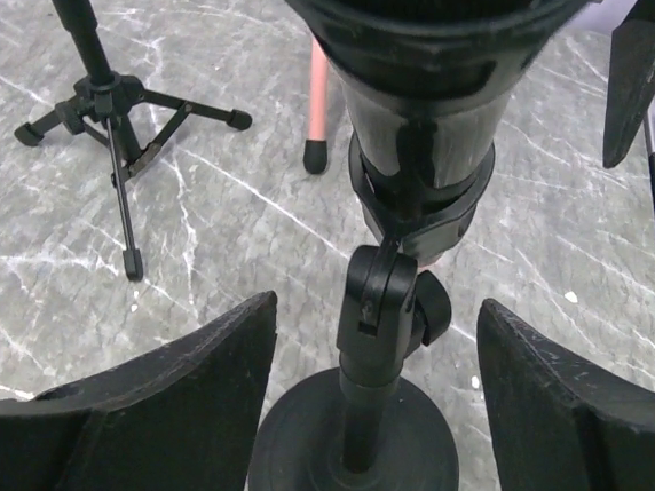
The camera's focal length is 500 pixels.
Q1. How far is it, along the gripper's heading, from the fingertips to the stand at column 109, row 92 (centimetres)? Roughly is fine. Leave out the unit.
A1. 20

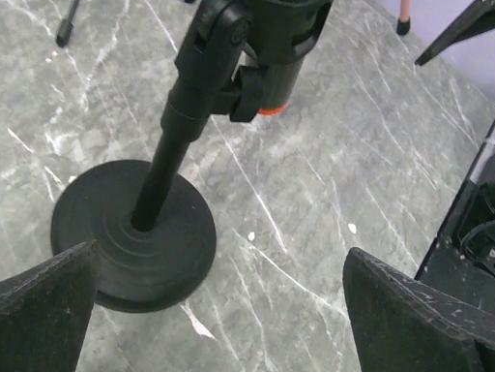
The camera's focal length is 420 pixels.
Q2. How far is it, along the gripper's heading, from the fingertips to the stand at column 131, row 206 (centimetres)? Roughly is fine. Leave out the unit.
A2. 10

